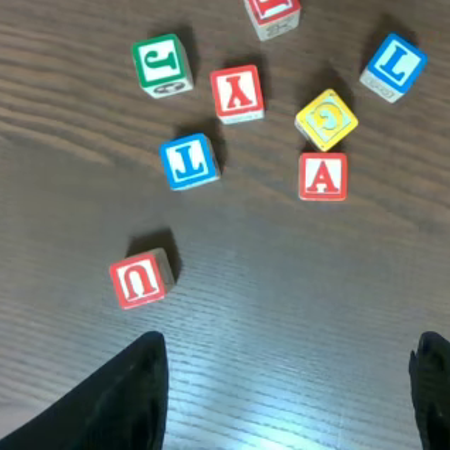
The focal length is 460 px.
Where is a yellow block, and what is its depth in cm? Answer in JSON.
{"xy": [326, 119], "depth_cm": 29.7}
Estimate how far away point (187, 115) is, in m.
0.324
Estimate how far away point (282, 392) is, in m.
0.327
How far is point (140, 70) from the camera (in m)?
0.294
